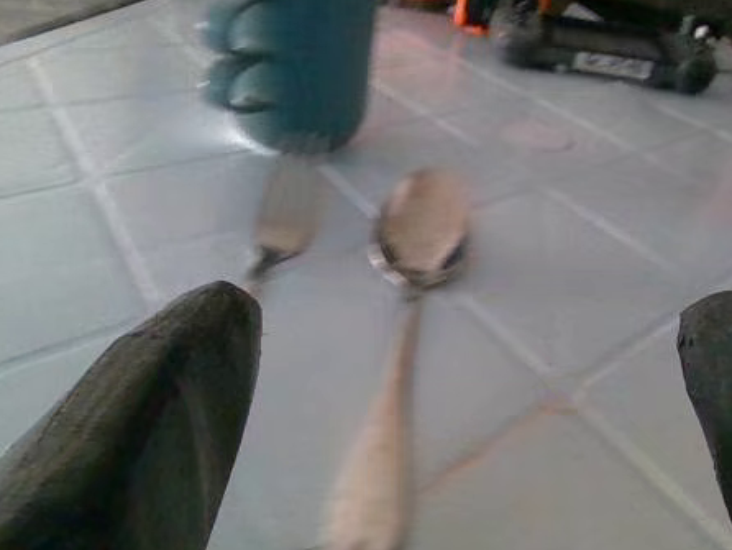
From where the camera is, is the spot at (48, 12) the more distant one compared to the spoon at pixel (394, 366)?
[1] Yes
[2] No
[1] Yes
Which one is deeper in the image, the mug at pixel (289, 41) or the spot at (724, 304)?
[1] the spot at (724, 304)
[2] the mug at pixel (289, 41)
[2] the mug at pixel (289, 41)
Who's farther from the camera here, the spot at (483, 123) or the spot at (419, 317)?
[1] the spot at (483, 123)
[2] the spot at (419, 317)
[1] the spot at (483, 123)
